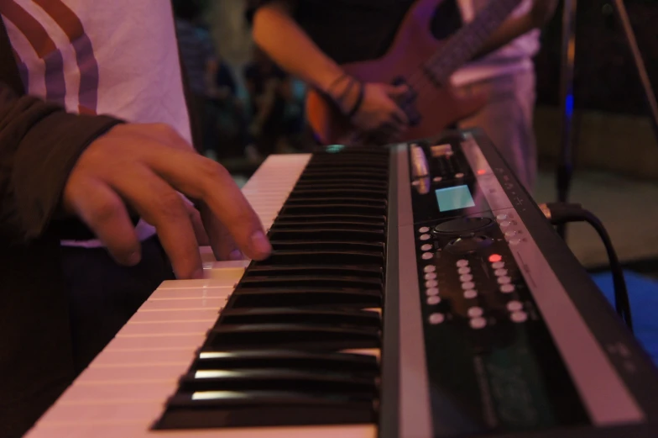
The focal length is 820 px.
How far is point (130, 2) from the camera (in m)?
0.591
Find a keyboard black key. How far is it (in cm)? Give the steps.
Location: (263, 409)
Edge pixels: (166, 411), (376, 408)
Size in the image = √((376 − 166)² + (411 − 408)²) = 210 px
Actual size ≈ 9.3 cm
Depth = focal length × actual size ÷ size in the image = 820 × 9.3 ÷ 210 = 36.3 cm
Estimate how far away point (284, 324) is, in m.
0.413
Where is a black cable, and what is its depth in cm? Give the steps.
Location: (616, 268)
Edge pixels: (564, 203), (631, 332)
Size in the image = √((631 − 564)² + (332 − 203)²) = 145 px
Actual size ≈ 10.3 cm
Depth = focal length × actual size ÷ size in the image = 820 × 10.3 ÷ 145 = 58.2 cm
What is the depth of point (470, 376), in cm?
36.0
